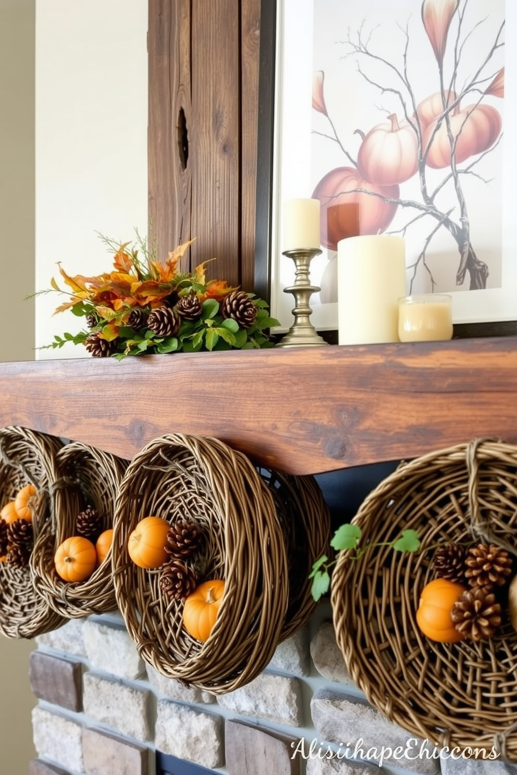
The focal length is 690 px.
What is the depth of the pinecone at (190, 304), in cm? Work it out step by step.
Opposite edges: (190, 292), (190, 321)
Real size ≈ 4.0 cm
Size in the image = 321 − 292 = 29 px
Depth = focal length × real size / size in the image = 690 × 4.0 / 29 = 95.2 cm
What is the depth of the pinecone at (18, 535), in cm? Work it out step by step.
Opposite edges: (21, 519), (21, 548)
Real size ≈ 4.8 cm
Size in the image = 548 − 519 = 29 px
Depth = focal length × real size / size in the image = 690 × 4.8 / 29 = 114.2 cm
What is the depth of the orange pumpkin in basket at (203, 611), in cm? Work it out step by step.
Opposite edges: (217, 579), (199, 641)
Real size ≈ 7.9 cm
Size in the image = √((217 − 199)² + (641 − 579)²) = 65 px
Depth = focal length × real size / size in the image = 690 × 7.9 / 65 = 83.9 cm
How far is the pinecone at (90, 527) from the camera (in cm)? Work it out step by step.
Opposite edges: (91, 506), (91, 541)
Real size ≈ 5.7 cm
Size in the image = 541 − 506 = 35 px
Depth = focal length × real size / size in the image = 690 × 5.7 / 35 = 112.4 cm
